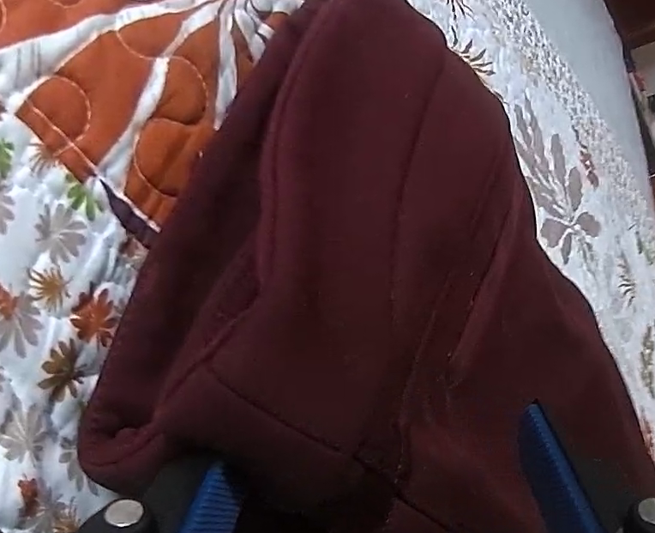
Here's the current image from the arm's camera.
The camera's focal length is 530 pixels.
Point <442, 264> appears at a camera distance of one hundred fifty-three millimetres.
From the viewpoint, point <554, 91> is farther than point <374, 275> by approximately four hundred forty-three millimetres.
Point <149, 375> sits one hundred fourteen millimetres from the camera.
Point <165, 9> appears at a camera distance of one hundred forty-three millimetres.
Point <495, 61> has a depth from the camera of four hundred twenty-eight millimetres.
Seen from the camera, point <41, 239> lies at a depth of one hundred six millimetres.
